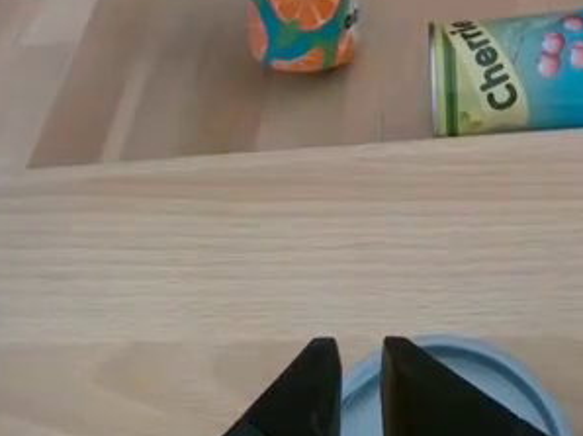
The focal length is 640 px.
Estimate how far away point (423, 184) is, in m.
0.264
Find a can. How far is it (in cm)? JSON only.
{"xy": [558, 69], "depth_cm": 25.9}
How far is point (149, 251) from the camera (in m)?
0.274
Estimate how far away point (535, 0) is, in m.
0.364
